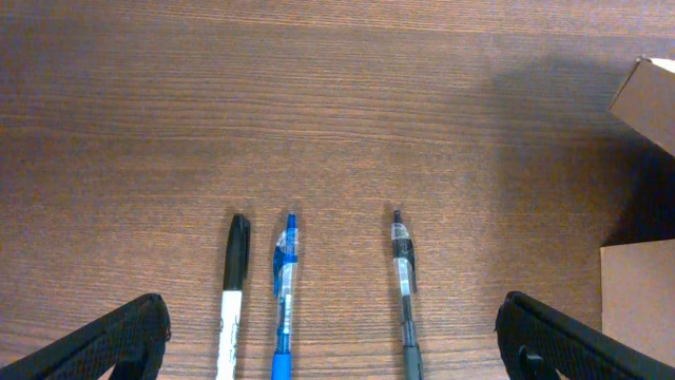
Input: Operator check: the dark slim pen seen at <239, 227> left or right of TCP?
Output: It's left for the dark slim pen seen at <239, 227>.
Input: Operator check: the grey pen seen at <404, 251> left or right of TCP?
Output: It's right for the grey pen seen at <404, 251>.
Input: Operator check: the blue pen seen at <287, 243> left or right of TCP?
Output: It's left for the blue pen seen at <287, 243>.
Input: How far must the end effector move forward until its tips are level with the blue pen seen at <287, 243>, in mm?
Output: It's 120mm.
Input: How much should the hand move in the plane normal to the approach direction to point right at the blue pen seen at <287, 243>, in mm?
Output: In the gripper's own frame, pointing the fingers straight at the blue pen seen at <287, 243> calls for a shift of 33mm left and 60mm down.
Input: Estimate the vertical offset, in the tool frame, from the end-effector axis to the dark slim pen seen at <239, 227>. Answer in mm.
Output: In the gripper frame, the vertical correction needed to align with the dark slim pen seen at <239, 227> is 52mm down.
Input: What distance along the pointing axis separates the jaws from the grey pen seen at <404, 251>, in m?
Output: 0.118m.
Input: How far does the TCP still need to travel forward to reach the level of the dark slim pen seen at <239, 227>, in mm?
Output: Approximately 126mm.
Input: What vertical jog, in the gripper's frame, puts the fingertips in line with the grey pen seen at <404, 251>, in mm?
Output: The gripper's vertical error to the grey pen seen at <404, 251>, expressed in its own frame, is 66mm down.
